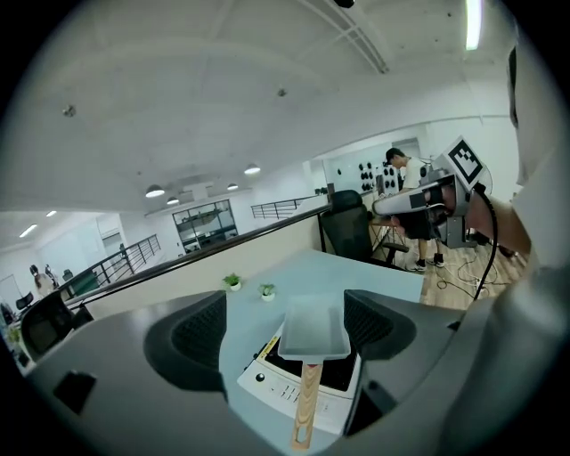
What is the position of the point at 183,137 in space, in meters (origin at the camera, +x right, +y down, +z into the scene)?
(-2.650, -2.290, 2.600)

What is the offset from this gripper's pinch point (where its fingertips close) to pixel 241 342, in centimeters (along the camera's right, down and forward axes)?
(-16.9, 36.8, 27.2)

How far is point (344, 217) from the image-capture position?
1.10m

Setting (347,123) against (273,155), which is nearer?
(347,123)

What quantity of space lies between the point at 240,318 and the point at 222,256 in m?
0.35

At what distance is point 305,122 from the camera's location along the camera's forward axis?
3.12 m

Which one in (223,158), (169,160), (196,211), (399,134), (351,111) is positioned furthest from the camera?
(196,211)

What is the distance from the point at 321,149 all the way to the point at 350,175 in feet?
6.73

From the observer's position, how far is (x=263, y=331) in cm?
42.2

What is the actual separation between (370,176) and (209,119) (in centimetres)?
507.3

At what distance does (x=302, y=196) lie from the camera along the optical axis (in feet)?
16.12

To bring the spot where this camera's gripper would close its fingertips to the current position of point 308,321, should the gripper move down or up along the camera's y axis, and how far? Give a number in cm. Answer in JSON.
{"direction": "down", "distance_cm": 21.7}

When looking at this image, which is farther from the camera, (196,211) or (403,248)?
(196,211)

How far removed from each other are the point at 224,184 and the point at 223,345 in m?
6.85

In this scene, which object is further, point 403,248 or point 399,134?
point 399,134

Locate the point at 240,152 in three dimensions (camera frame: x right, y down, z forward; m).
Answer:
(-1.780, -2.815, 4.640)

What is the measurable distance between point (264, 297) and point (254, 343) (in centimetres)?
21.5

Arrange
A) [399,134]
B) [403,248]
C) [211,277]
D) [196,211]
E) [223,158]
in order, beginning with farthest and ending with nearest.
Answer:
[196,211] > [223,158] > [399,134] > [403,248] > [211,277]

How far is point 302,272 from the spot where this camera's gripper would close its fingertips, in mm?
697

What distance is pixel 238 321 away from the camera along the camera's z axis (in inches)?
19.18

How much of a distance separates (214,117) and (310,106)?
2.42 metres

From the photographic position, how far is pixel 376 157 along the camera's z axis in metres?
3.69

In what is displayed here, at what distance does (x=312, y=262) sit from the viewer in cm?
86.1

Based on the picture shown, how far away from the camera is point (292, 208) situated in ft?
16.98

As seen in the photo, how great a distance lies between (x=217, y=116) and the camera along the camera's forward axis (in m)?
2.40

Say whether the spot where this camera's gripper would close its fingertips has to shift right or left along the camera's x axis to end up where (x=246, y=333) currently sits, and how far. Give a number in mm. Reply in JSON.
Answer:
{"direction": "left", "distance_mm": 161}

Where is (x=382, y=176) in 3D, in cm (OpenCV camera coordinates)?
(216.7, -111.2, 256.1)
